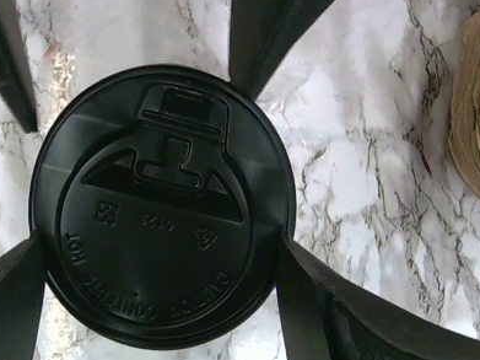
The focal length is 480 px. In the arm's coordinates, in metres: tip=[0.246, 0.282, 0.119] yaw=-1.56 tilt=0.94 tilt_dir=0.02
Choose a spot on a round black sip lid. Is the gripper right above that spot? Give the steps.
Round black sip lid: at (162, 191)
Where the gripper would land: (161, 257)
Gap right in the picture: about 0.001 m
Gap up in the picture: about 0.020 m
Picture right, in the arm's axes = (cos(yaw), sin(yaw)) = (cos(-1.56), sin(-1.56)) = (0.011, -1.000)
Picture up, in the arm's axes = (-sin(yaw), cos(yaw)) = (1.000, 0.011)
Move = gap right * picture right + gap up * picture up = 0.001 * (0.011, -1.000) + 0.020 * (1.000, 0.011) = (0.020, -0.001) m
New position = tip + move = (0.246, 0.282) + (0.020, -0.001) = (0.266, 0.281) m
Distance to move = sqrt(0.020^2 + (-0.001)^2) = 0.02002 m
Lined up (within 0.02 m)? 0.02002 >= 0.02, so no
